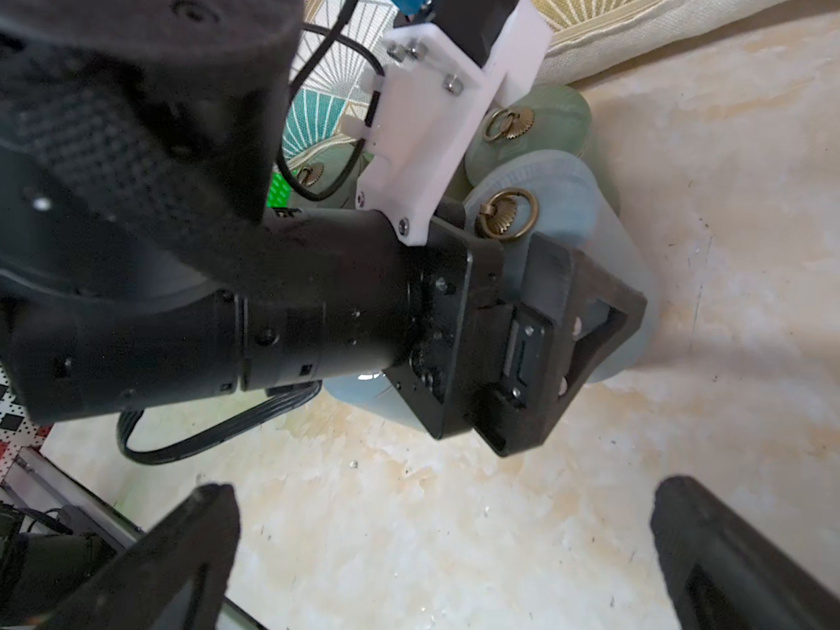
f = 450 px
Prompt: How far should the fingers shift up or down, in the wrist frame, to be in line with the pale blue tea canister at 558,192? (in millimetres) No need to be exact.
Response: 29 millimetres up in the wrist view.

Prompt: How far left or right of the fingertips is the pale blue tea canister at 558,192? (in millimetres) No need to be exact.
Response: 48 millimetres right, approximately.

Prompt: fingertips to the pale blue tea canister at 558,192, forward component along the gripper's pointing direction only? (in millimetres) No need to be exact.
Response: Estimated 115 millimetres.

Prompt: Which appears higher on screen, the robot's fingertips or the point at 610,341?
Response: In the photo, the point at 610,341 appears higher than the robot's fingertips.

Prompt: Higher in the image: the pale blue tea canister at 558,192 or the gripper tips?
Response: In the image, the pale blue tea canister at 558,192 appears higher than the gripper tips.

